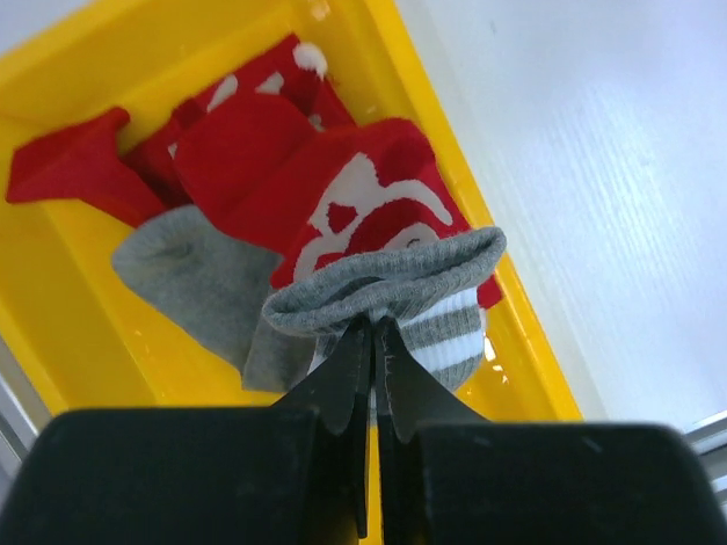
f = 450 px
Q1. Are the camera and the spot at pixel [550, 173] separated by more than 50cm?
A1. no

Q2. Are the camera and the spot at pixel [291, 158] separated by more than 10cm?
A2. yes

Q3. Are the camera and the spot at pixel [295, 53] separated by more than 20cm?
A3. yes

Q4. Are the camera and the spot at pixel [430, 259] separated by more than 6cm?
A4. yes

